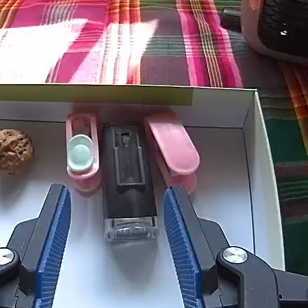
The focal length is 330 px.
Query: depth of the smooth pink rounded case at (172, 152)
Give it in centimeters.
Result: 16.5 cm
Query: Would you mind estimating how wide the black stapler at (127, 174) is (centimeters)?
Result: 2.4 cm
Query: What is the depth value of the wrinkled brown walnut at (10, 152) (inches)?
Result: 7.1 in
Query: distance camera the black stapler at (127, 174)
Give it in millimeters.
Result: 162 mm
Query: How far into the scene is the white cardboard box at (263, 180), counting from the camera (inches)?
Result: 5.9 in
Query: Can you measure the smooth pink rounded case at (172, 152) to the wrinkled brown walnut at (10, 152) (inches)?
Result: 3.6 in
